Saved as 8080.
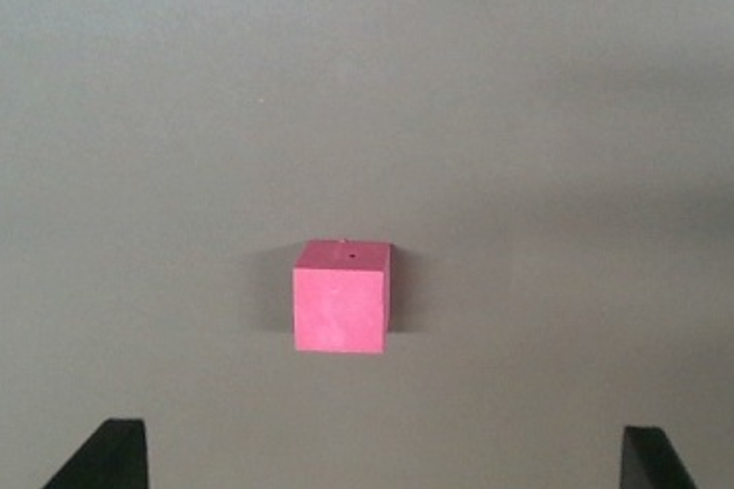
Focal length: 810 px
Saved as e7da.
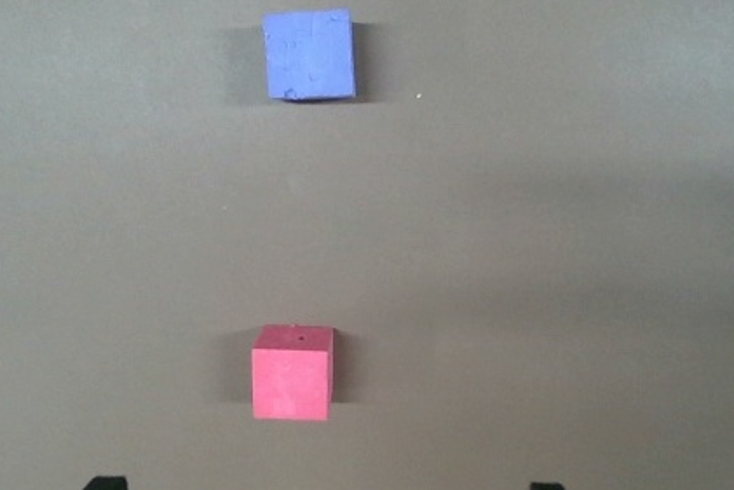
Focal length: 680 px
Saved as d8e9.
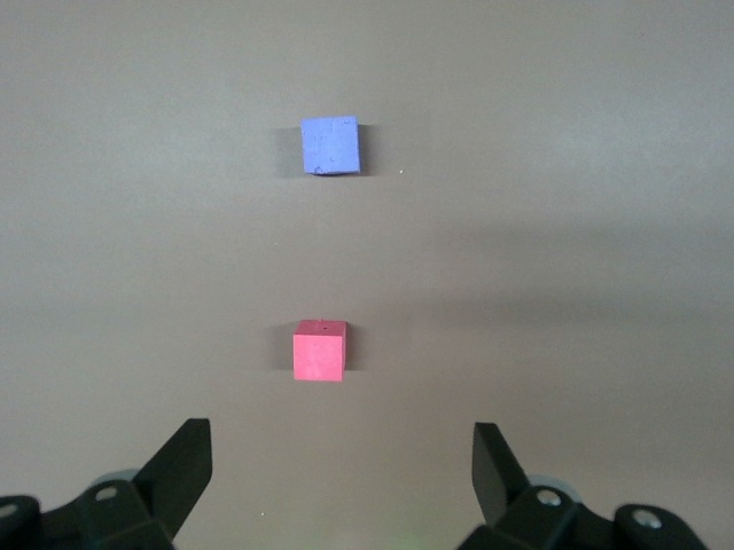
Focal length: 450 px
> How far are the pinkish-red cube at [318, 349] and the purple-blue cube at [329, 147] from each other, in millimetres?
238 mm
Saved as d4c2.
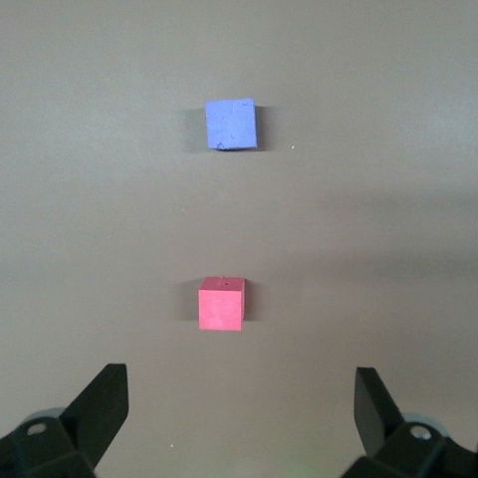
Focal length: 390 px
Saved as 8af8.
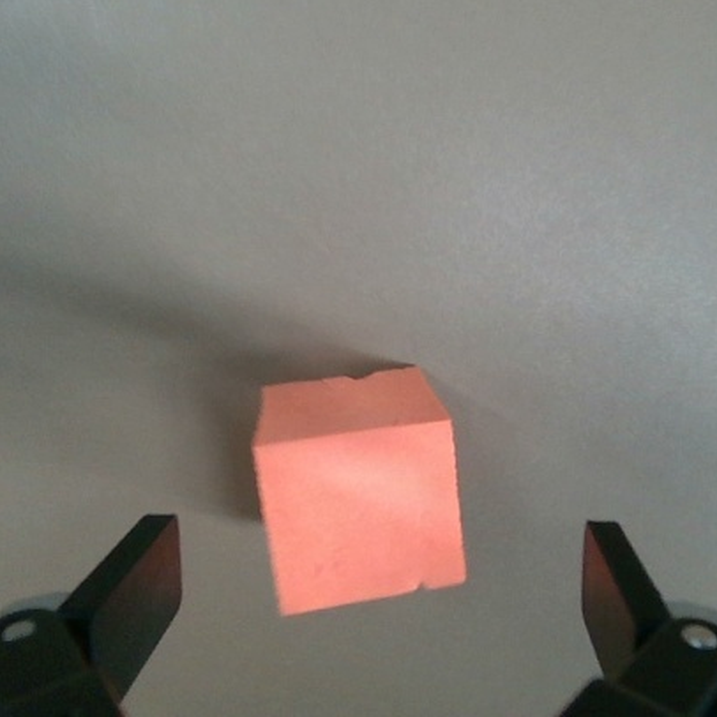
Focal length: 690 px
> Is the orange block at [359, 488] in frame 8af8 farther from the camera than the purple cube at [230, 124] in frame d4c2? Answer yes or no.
no
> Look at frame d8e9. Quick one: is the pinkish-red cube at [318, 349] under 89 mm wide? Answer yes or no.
yes
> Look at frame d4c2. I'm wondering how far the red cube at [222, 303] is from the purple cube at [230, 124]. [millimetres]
239 mm
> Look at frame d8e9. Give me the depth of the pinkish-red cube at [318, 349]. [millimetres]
541 mm
